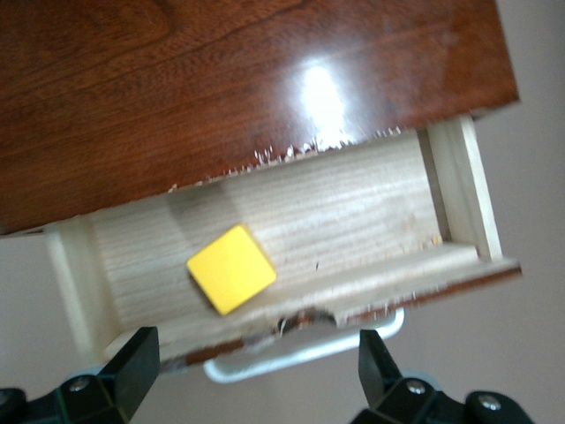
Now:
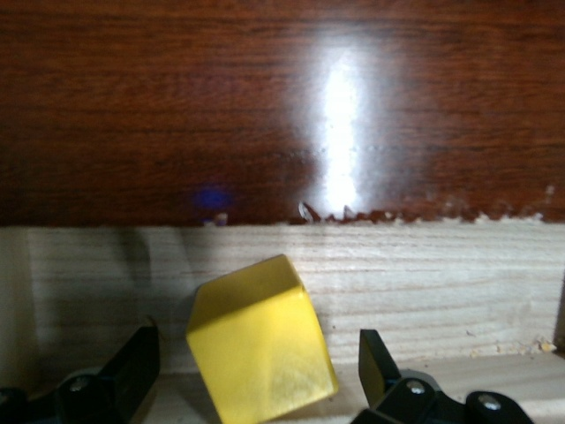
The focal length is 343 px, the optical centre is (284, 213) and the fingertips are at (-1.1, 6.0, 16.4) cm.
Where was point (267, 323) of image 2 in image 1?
[228, 248]
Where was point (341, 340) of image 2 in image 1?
[293, 266]
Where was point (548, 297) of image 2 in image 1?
[425, 205]
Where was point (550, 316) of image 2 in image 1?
[432, 219]
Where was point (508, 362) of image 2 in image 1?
[410, 257]
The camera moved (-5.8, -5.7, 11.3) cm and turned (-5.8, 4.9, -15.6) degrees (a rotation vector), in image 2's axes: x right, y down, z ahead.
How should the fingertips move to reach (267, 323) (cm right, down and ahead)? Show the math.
Match in image 1: (228, 248)
Lens distortion: small
With the camera's turn undone = (228, 248) rotated by (5.8, -4.9, 15.6) degrees = (195, 193)
Disparity in y = 193 − 323 = -130 px
Pixels from centre = 193 − 213 = -20 px
Depth = (focal length × move down − pixels from centre × move ahead) ÷ disparity = (343 × (-5.7) − (-20) × 11.3) ÷ (-130) = (-1955.1 − (-226)) ÷ (-130) = -1729.1 ÷ (-130) = 13.3 cm
Right of the camera = (x − centre x) × depth ÷ focal length = (267 − 284) × 13.3 ÷ 343 = -0.7 cm
Down from the camera = (y − centre y) × depth ÷ focal length = (323 − 213) × 13.3 ÷ 343 = 4.3 cm
Offset = (right, down, depth) − fingertips = (-0.7, 4.3, 13.3) − (-1.1, 6.0, 16.4) = (0.4, -1.7, -3.1) cm
Is that point where the fingertips would close? no
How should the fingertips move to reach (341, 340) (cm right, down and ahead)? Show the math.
Match in image 1: (293, 266)
Lens distortion: small
With the camera's turn undone = (293, 266) rotated by (5.8, -4.9, 15.6) degrees = (254, 228)
Disparity in y = 228 − 340 = -112 px
Pixels from centre = 228 − 213 = 15 px
Depth = (focal length × move down − pixels from centre × move ahead) ÷ disparity = (343 × (-5.7) − 15 × 11.3) ÷ (-112) = (-1955.1 − 169.5) ÷ (-112) = -2124.6 ÷ (-112) = 19.0 cm
Right of the camera = (x − centre x) × depth ÷ focal length = (341 − 284) × 19.0 ÷ 343 = 3.2 cm
Down from the camera = (y − centre y) × depth ÷ focal length = (340 − 213) × 19.0 ÷ 343 = 7.0 cm
Offset = (right, down, depth) − fingertips = (3.2, 7.0, 19.0) − (-1.1, 6.0, 16.4) = (4.3, 1.0, 2.6) cm
Is that point where the fingertips would close? no
